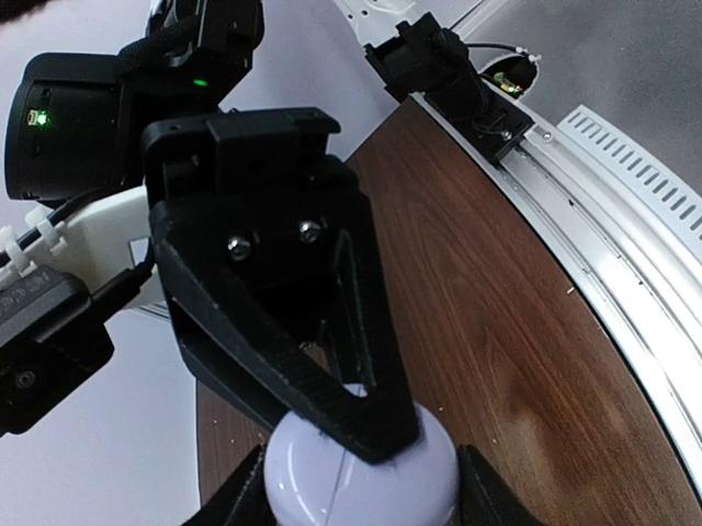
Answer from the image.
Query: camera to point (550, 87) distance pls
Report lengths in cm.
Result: roughly 34.2 centimetres
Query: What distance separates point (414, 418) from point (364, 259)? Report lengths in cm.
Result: roughly 4.6 centimetres
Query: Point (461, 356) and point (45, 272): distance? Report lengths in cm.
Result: roughly 31.0 centimetres
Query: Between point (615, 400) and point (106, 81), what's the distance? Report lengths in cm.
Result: roughly 35.5 centimetres
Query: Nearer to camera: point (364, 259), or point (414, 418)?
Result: point (414, 418)
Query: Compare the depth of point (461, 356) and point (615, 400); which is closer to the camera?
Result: point (615, 400)
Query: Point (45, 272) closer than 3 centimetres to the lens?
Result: no
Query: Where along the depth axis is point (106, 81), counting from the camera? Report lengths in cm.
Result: roughly 12.5 centimetres
